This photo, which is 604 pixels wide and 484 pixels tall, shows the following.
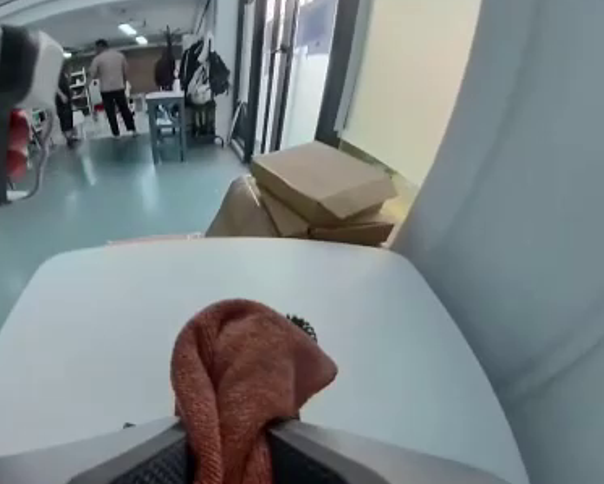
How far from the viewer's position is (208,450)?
2.52 inches

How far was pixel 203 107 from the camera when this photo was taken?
2.82 meters

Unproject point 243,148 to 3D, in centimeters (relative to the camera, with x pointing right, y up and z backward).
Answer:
(-59.5, 105.2, -265.5)

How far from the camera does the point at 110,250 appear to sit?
28.3 centimetres

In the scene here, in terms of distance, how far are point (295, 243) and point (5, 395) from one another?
0.42m

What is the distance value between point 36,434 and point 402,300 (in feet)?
1.47

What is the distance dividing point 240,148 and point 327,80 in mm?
1943

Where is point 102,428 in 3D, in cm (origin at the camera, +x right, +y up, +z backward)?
(-14.9, -14.3, -11.1)

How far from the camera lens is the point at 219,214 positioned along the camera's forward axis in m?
0.73

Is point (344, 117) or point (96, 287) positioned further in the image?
point (344, 117)

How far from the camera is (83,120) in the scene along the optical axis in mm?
2680

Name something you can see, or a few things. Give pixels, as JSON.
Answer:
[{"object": "long hall", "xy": [125, 81]}]

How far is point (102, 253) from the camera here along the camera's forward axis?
10.75 inches

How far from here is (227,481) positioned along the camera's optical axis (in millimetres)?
61

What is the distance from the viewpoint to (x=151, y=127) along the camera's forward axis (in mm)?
2288

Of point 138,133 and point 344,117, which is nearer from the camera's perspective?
point 344,117

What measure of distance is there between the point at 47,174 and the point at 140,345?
11.649 feet

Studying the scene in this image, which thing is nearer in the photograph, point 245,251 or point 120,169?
point 245,251
